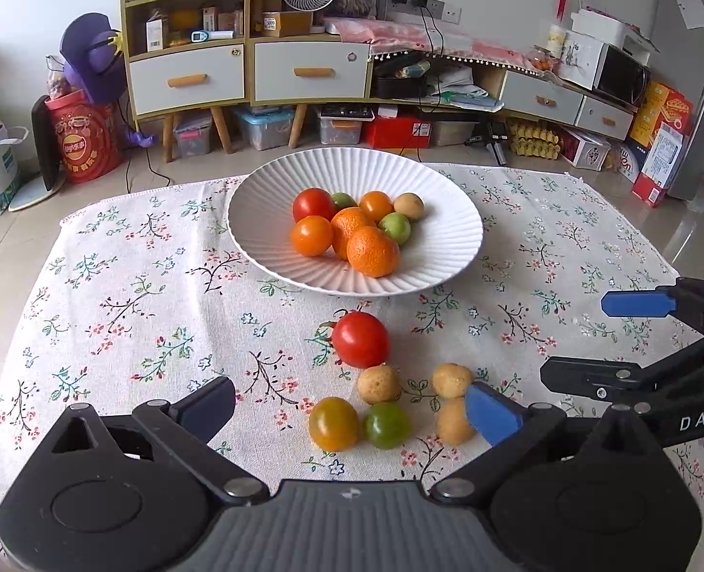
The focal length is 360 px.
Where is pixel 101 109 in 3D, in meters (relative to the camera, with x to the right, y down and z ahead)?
(-0.825, -0.594, 0.871)

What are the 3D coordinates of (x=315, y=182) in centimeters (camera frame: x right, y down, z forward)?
(-3.4, -9.9, 33.4)

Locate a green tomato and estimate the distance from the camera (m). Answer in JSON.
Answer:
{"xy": [386, 424], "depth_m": 0.179}

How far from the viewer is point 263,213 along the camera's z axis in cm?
28.9

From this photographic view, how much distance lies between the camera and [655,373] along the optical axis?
0.334 ft

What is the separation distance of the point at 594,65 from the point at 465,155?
2.612 feet

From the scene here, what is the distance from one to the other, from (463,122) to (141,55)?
3.722 feet

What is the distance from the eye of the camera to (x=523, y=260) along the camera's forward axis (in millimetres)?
322

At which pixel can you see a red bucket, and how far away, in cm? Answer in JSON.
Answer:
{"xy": [83, 135], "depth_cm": 86.9}

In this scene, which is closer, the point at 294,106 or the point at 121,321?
the point at 121,321

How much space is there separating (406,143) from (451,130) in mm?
201

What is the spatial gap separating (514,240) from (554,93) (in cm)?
128.4

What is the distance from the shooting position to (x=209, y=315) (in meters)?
0.243

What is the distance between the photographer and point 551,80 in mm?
1120

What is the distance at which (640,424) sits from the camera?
66mm

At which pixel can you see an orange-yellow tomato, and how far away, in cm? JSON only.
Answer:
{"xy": [333, 423], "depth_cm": 17.5}

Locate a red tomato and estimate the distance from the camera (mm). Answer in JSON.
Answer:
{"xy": [359, 339], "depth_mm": 208}

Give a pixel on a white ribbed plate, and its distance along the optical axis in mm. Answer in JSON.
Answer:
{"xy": [438, 254], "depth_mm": 268}

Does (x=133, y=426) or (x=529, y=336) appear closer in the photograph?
(x=133, y=426)

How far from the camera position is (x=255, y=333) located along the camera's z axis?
23.8 centimetres

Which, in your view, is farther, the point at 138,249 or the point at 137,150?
the point at 137,150

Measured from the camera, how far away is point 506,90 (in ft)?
3.680

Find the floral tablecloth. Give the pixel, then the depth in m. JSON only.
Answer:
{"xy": [119, 283], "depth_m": 0.256}
